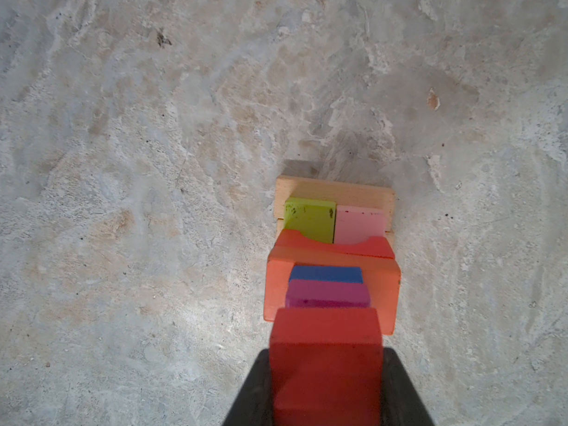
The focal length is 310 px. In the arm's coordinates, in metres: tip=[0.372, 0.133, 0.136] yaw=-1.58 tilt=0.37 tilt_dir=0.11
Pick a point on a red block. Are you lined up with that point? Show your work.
Red block: pixel (324, 342)
Spot straight below the gripper: (324, 369)
Error right in the picture ≈ 0.000 m
Error up in the picture ≈ 0.014 m
Picture right, in the arm's axes = (cos(yaw), sin(yaw)) = (cos(-1.58), sin(-1.58)) = (-0.009, -1.000)
Picture up, in the arm's axes = (-sin(yaw), cos(yaw)) = (1.000, -0.009)
Move = error right × picture right + error up × picture up = 0.000 × (-0.009, -1.000) + 0.014 × (1.000, -0.009) = (0.014, 0.000) m
New position = tip + move = (0.372, 0.133) + (0.014, 0.000) = (0.386, 0.133) m
Length of the move = √(0.014² + 0.000²) = 0.014 m
Lined up (within 0.02 m)? 0.014 < 0.02, so yes
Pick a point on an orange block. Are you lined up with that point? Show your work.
Orange block: pixel (379, 269)
Spot straight below the gripper: (324, 369)
Error right in the picture ≈ 0.022 m
Error up in the picture ≈ 0.013 m
Picture right, in the arm's axes = (cos(yaw), sin(yaw)) = (cos(-1.58), sin(-1.58)) = (-0.009, -1.000)
Picture up, in the arm's axes = (-sin(yaw), cos(yaw)) = (1.000, -0.009)
Move = error right × picture right + error up × picture up = 0.022 × (-0.009, -1.000) + 0.013 × (1.000, -0.009) = (0.013, -0.022) m
New position = tip + move = (0.372, 0.133) + (0.013, -0.022) = (0.385, 0.111) m
Length of the move = √(0.013² + (-0.022)²) = 0.026 m
Lined up (within 0.02 m)? 0.026 ≥ 0.02, so no
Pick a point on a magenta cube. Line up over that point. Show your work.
Magenta cube: pixel (309, 292)
Spot straight below the gripper: (324, 369)
Error right in the picture ≈ -0.007 m
Error up in the picture ≈ 0.014 m
Picture right, in the arm's axes = (cos(yaw), sin(yaw)) = (cos(-1.58), sin(-1.58)) = (-0.009, -1.000)
Picture up, in the arm's axes = (-sin(yaw), cos(yaw)) = (1.000, -0.009)
Move = error right × picture right + error up × picture up = -0.007 × (-0.009, -1.000) + 0.014 × (1.000, -0.009) = (0.014, 0.007) m
New position = tip + move = (0.372, 0.133) + (0.014, 0.007) = (0.386, 0.140) m
Length of the move = √(0.014² + 0.007²) = 0.016 m
Already lined up (within 0.02 m)? 0.016 < 0.02, so yes
